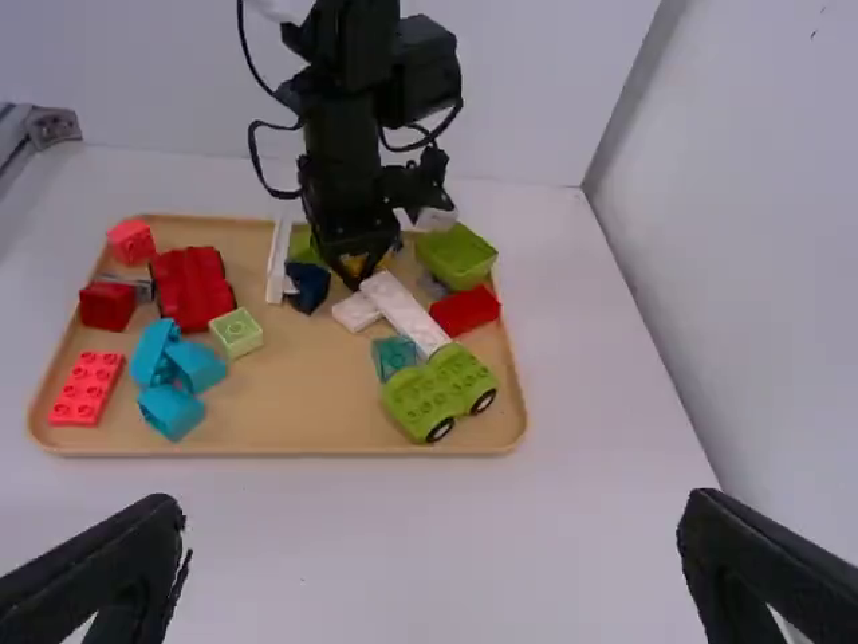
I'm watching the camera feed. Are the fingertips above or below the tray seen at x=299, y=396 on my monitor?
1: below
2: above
1

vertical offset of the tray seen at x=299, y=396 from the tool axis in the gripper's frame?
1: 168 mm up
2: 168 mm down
2

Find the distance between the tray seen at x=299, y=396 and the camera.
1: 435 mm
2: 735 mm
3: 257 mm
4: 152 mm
1

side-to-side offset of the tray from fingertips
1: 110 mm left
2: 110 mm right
1

